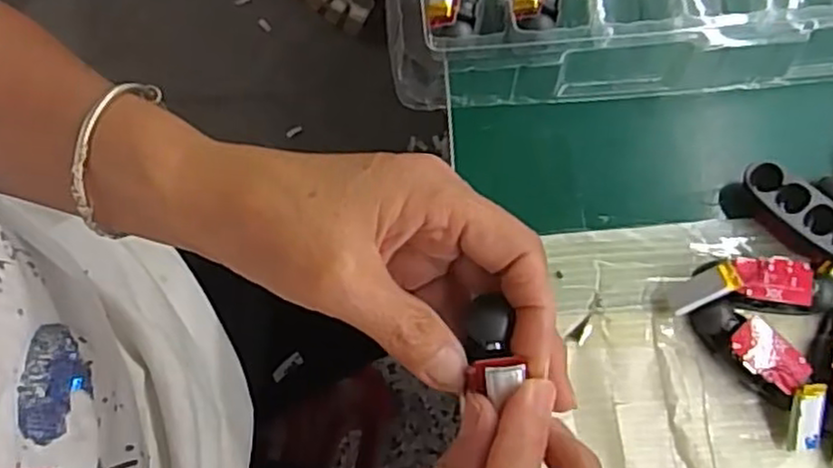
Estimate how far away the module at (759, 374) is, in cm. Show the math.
Edges: (700, 308), (817, 447)
True span ≈ 8.6 cm
Apparent span = sqrt((817 - 700)^2 + (447 - 308)^2) = 182 px
Focal length ≈ 710 px
Depth = focal length * true span / apparent span = 710 * 8.6 / 182 = 33.5 cm
